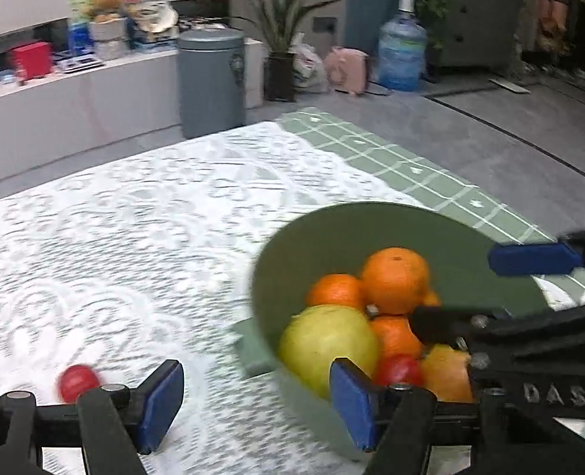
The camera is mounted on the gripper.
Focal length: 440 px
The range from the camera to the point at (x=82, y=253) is 15 inches.
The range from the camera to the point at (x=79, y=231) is 16 inches.
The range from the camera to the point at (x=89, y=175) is 20 inches.
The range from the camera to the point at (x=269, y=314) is 10 inches.
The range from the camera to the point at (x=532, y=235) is 18 inches.
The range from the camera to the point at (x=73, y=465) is 8 inches.
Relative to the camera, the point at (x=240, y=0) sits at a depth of 71 inches.
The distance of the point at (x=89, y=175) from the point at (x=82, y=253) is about 6 inches.
